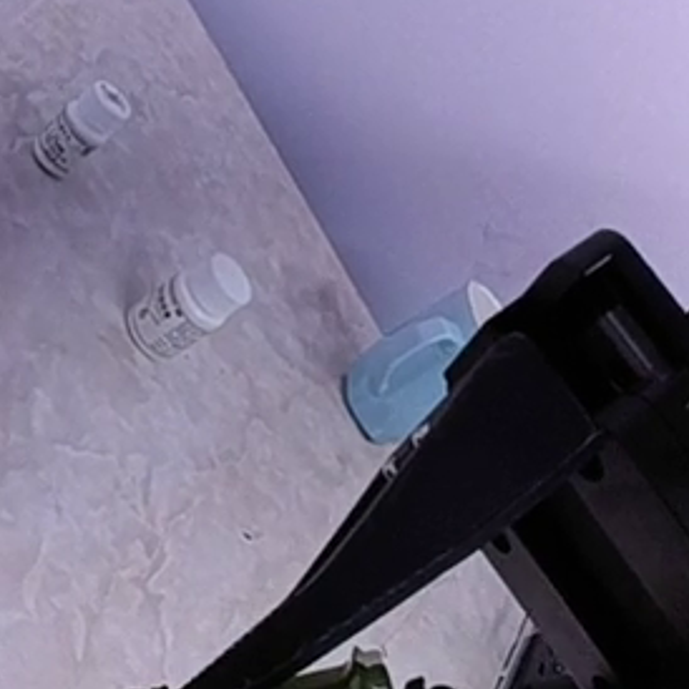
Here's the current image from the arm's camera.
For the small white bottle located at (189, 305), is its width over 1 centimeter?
yes
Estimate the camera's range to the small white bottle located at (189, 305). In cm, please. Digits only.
43.3
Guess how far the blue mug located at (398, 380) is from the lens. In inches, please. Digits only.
22.4
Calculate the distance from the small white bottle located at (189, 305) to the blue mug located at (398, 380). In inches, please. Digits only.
7.5
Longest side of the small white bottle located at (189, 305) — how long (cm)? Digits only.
6.6
